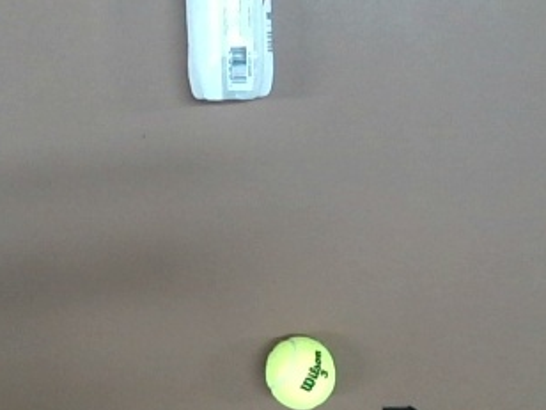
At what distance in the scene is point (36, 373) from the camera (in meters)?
0.71

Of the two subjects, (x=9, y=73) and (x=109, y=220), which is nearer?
(x=9, y=73)

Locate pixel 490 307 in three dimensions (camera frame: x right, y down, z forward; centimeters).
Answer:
(21.7, 10.2, 71.0)

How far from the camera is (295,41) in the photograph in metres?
0.63

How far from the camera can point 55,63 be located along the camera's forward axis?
627 millimetres

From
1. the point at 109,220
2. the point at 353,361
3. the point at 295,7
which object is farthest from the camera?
the point at 353,361

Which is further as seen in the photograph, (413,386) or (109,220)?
(413,386)

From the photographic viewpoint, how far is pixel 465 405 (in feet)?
2.42

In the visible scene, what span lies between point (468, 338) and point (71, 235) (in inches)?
16.26

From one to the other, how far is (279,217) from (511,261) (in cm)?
23.4

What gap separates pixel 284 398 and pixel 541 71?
39.1 cm

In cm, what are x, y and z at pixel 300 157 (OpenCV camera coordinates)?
(2.5, -4.7, 66.1)

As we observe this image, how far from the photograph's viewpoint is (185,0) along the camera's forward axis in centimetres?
61.8

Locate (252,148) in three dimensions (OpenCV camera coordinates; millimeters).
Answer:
(-20, -55, 657)

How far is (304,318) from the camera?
704 mm

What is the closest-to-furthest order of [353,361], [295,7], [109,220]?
[295,7]
[109,220]
[353,361]

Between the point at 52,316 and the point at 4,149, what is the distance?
17.7 cm

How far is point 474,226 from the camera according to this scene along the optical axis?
2.253 feet

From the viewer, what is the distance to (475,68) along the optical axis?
64.7 centimetres

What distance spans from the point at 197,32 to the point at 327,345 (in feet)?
1.12

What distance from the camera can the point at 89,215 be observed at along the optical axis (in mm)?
666

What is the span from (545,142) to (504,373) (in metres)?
0.24

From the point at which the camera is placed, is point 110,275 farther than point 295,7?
Yes
